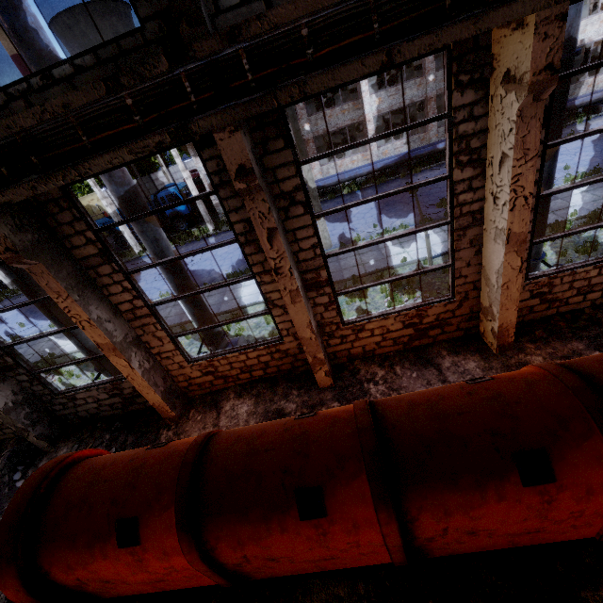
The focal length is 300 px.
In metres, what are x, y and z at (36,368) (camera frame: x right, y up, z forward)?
(-7.85, -1.99, 8.92)

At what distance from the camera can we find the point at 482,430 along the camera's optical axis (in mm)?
4180

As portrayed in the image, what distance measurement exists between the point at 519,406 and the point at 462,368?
3349 mm

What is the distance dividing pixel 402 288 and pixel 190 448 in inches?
354

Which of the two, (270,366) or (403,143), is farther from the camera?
(403,143)

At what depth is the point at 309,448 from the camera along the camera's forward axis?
4.68m

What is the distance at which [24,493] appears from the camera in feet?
17.6

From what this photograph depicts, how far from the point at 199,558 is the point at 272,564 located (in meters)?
1.17

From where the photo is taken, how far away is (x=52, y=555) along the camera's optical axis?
495 cm

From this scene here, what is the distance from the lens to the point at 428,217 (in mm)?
15609

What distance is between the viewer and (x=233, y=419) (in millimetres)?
8102

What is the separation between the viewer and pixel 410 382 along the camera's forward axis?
760 centimetres

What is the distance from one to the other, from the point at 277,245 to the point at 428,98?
73.8ft

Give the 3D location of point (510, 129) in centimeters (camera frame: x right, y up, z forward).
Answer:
(337, 277, 486)

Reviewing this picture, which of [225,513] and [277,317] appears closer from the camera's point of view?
[225,513]

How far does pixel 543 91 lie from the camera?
434 centimetres

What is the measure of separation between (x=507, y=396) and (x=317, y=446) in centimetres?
292

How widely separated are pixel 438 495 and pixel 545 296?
616 cm

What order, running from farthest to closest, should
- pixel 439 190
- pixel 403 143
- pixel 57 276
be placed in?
pixel 403 143
pixel 439 190
pixel 57 276

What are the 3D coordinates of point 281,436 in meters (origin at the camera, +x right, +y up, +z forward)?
(-0.34, -2.24, 4.99)

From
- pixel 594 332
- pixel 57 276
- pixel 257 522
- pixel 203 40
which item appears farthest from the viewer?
pixel 594 332

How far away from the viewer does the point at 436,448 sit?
13.8ft

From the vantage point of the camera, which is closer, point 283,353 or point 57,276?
point 57,276
